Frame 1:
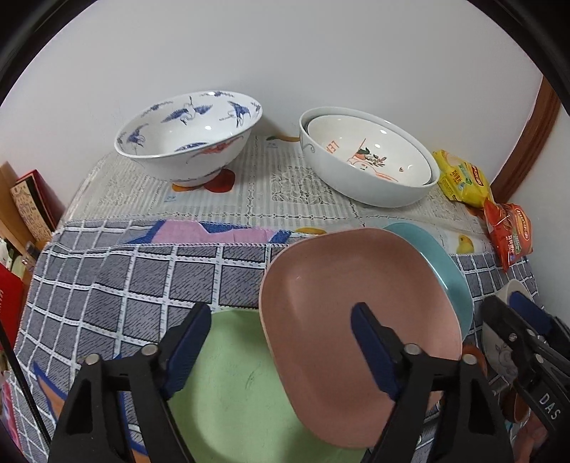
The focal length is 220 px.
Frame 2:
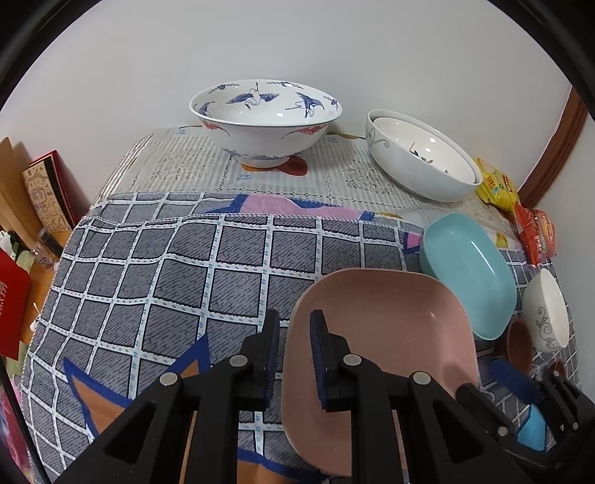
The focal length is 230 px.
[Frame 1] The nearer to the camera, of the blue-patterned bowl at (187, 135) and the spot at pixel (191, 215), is the spot at pixel (191, 215).
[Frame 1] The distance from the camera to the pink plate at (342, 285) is 0.153 m.
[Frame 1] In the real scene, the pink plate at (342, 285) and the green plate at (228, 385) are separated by 0.114 m, point to point.
